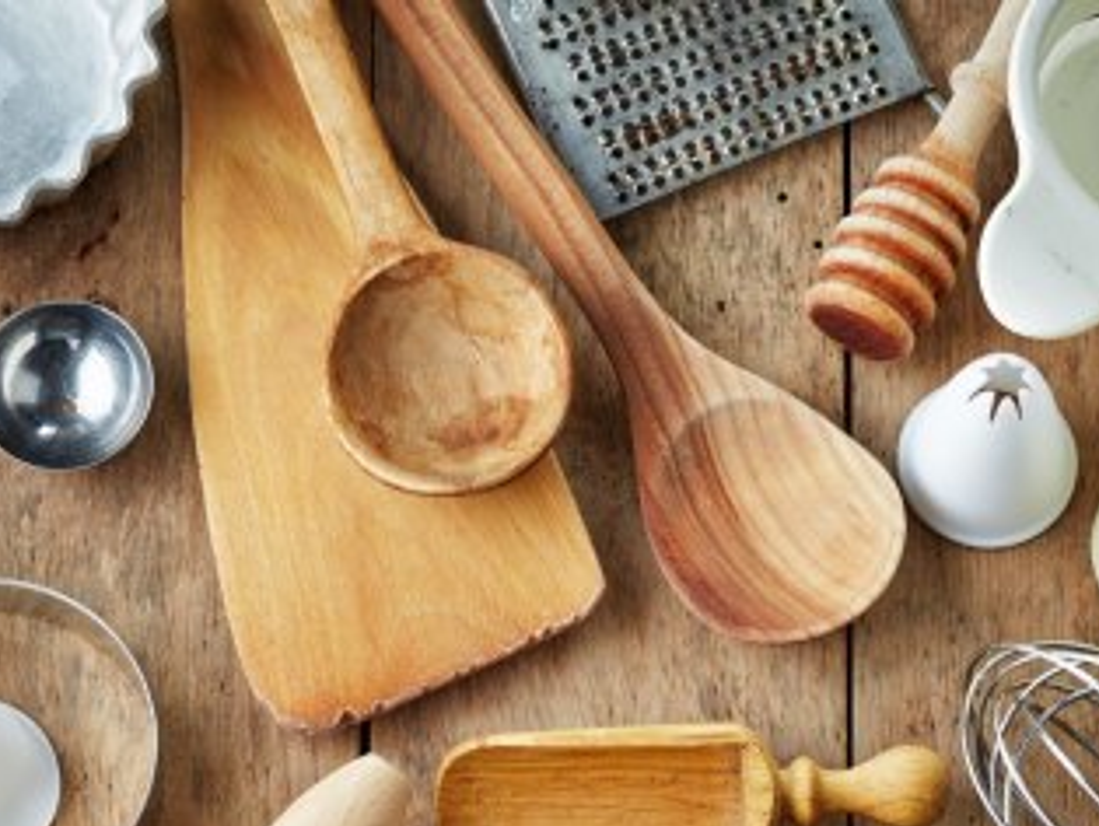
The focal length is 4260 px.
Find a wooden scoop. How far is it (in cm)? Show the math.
Position in the image: (652, 803)
Edges: (439, 813), (946, 785)
Size in the image = sqrt((946 - 439)^2 + (813 - 785)^2) = 508 px
Real size ≈ 10.4 cm
Distance = focal length * real size / size in the image = 4260 * 10.4 / 508 = 87.2 cm
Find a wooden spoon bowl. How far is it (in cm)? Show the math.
Position in the image: (449, 369)
Edges: (449, 243), (449, 491)
Size in the image = 491 - 243 = 248 px
Real size ≈ 5.2 cm
Distance = focal length * real size / size in the image = 4260 * 5.2 / 248 = 89.3 cm
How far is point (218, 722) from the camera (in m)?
0.883
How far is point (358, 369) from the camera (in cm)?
88.3
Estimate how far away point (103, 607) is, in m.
0.886
